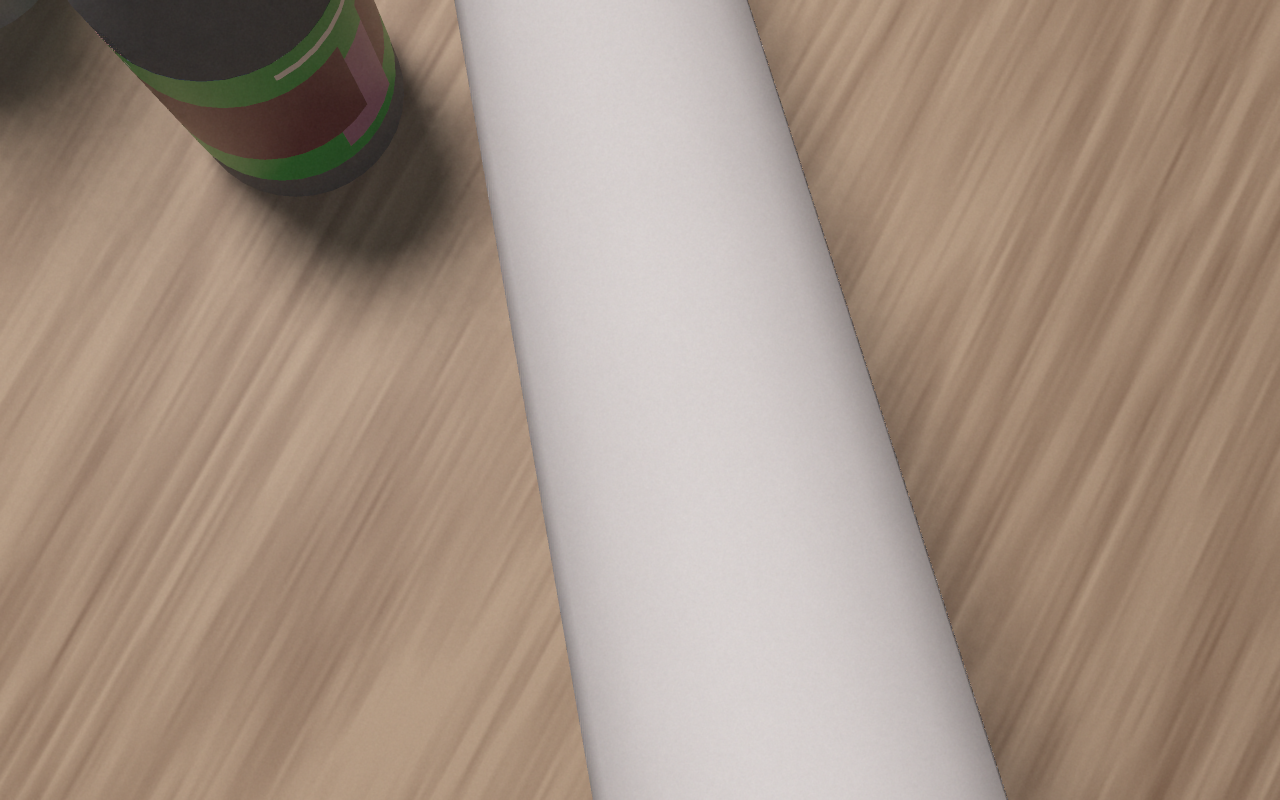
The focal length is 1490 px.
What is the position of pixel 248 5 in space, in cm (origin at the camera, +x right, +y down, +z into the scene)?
(-6.9, -7.0, 26.5)

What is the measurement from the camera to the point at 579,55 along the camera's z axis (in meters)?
0.189

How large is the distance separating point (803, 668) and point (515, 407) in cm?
22.3

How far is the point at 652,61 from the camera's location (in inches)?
7.35

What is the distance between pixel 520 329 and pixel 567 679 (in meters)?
0.184

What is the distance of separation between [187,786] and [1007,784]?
0.192m

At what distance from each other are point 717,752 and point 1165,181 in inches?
10.78

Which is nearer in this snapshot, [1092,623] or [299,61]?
[299,61]

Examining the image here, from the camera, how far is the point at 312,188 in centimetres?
36.1

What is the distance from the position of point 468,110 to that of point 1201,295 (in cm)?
18.6

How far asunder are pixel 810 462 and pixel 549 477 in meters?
0.031

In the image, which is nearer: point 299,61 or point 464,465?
point 299,61

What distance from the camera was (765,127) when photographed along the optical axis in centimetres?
18.9

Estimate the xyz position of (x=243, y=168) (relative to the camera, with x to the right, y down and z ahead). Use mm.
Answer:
(-92, -54, 346)

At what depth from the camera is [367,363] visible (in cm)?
36.1

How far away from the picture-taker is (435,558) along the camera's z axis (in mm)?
355

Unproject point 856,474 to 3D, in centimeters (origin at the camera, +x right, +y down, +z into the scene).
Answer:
(2.3, 0.8, 15.8)

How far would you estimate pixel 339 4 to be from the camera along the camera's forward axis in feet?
0.956

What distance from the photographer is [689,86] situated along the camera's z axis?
0.608 ft

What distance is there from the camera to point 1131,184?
14.54 inches
